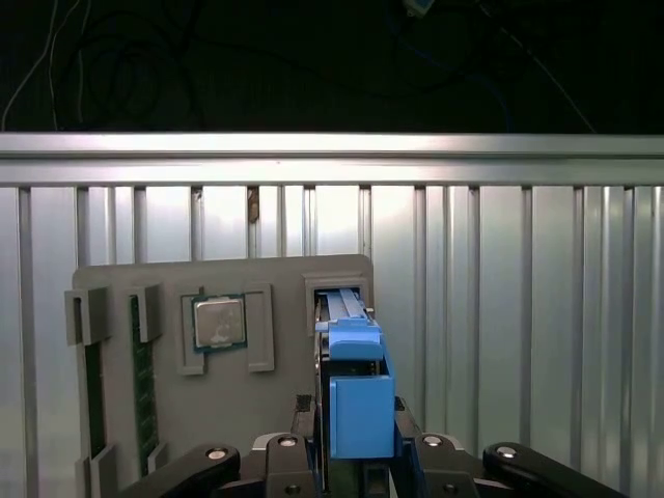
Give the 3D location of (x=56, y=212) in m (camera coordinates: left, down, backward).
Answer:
(0.191, -0.029, -0.281)

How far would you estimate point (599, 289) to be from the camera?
30.2 cm

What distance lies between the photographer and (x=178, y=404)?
281mm

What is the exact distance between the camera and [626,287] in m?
0.30

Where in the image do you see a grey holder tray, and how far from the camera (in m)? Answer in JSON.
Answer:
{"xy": [136, 286], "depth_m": 0.275}

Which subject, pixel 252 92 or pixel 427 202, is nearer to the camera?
pixel 427 202

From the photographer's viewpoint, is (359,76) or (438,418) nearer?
(438,418)

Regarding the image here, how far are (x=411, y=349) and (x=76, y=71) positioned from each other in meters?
1.17

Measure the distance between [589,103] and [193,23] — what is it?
108.9cm

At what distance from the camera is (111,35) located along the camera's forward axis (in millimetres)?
1047

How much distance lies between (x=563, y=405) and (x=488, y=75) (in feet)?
3.37

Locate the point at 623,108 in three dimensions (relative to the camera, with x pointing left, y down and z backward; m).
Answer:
(-0.810, -0.408, -1.131)

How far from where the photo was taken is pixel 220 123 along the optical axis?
106.7cm

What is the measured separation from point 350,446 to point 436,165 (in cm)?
21.9

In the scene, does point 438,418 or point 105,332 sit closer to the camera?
point 105,332

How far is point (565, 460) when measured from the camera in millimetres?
303

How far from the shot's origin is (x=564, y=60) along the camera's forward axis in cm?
111.4

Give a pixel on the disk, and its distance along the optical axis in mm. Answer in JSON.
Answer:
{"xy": [357, 342], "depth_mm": 134}

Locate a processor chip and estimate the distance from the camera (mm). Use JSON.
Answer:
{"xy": [218, 323], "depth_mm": 272}

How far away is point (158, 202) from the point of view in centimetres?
28.5
